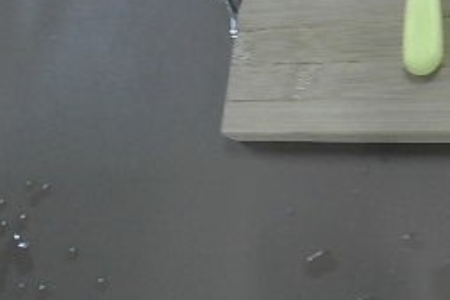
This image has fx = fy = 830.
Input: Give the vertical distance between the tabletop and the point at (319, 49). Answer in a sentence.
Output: Its height is 1.7 cm.
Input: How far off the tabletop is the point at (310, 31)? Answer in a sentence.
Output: It's 1.7 cm up.
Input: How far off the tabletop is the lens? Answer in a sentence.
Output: The camera is at 40.5 cm.
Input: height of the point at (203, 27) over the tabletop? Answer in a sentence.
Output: Its height is 0.0 cm.
